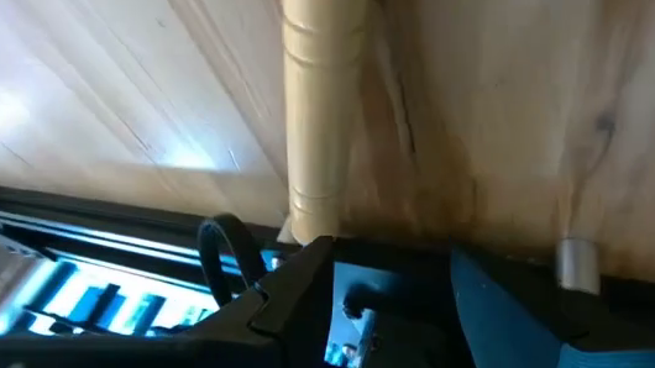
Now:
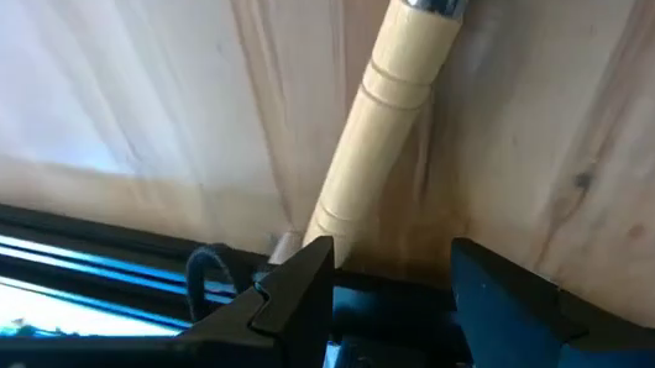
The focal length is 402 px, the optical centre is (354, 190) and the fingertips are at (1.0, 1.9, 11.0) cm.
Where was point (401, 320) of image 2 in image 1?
[417, 291]
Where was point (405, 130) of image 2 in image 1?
[352, 89]
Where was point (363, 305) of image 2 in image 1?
[375, 277]
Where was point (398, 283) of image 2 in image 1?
[411, 252]
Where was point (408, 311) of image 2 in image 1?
[423, 282]
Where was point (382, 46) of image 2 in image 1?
out of view
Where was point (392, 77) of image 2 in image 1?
[304, 29]
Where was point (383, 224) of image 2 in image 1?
[381, 191]
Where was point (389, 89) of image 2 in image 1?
[307, 45]
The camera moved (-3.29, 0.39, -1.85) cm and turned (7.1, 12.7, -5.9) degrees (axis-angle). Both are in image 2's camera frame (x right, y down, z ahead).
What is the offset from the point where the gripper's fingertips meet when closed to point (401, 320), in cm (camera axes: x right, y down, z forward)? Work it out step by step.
Same point in image 1: (417, 291)
Lens distortion: small
With the camera's turn undone = (417, 291) rotated by (-7.1, -12.7, 5.9) degrees = (314, 347)
Shift in x = 314 - 401 = -87 px
Pixels from centre = 314 - 354 = -40 px
Depth = (focal length * move right - pixels from centre * move ahead) / shift = (402 * (-3.29) - (-40) * (-1.85)) / (-87) = (-1322.58 - 74) / (-87) = -1396.58 / (-87) = 16.1 cm
Right of the camera = (x - centre x) * depth / focal length = (401 - 354) * 16.1 / 402 = 1.9 cm
Down from the camera = (y - centre y) * depth / focal length = (320 - 190) * 16.1 / 402 = 5.2 cm
From the fingertips = (right, down, depth) - fingertips = (1.9, 5.2, 16.1) - (1.0, 1.9, 11.0) = (0.9, 3.3, 5.1) cm
Between the fingers? no
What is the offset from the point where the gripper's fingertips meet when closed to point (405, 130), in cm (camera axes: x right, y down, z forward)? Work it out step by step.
Same point in image 1: (352, 89)
Lens distortion: small
With the camera's turn undone = (352, 89) rotated by (-7.1, -12.7, 5.9) degrees = (270, 135)
Shift in x = 270 - 405 = -135 px
Pixels from centre = 270 - 354 = -84 px
Depth = (focal length * move right - pixels from centre * move ahead) / shift = (402 * (-3.29) - (-84) * (-1.85)) / (-135) = (-1322.58 - 155.4) / (-135) = -1477.98 / (-135) = 10.9 cm
Right of the camera = (x - centre x) * depth / focal length = (405 - 354) * 10.9 / 402 = 1.4 cm
Down from the camera = (y - centre y) * depth / focal length = (130 - 190) * 10.9 / 402 = -1.6 cm
From the fingertips = (right, down, depth) - fingertips = (1.4, -1.6, 10.9) - (1.0, 1.9, 11.0) = (0.4, -3.5, -0.1) cm
Between the fingers? no
